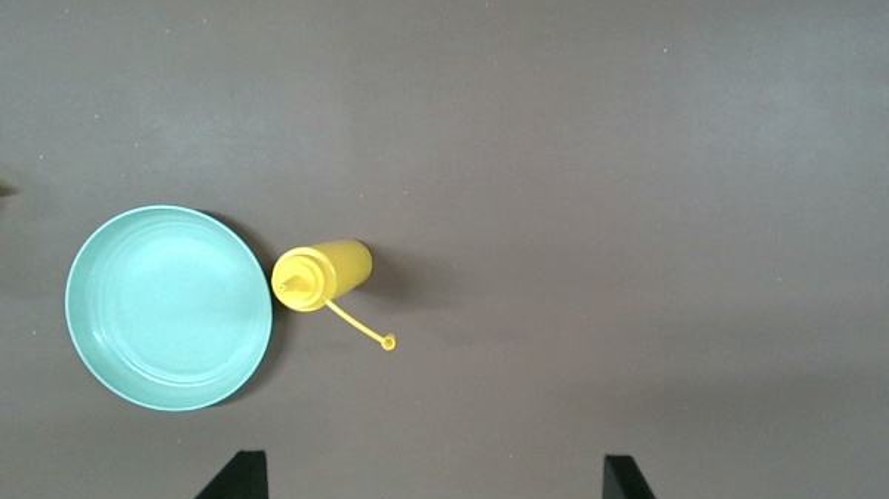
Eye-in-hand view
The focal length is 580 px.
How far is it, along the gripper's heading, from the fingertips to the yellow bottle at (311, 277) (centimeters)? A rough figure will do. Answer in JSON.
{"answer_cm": 25}
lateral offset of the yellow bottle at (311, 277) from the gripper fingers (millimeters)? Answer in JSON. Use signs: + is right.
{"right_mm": -105}
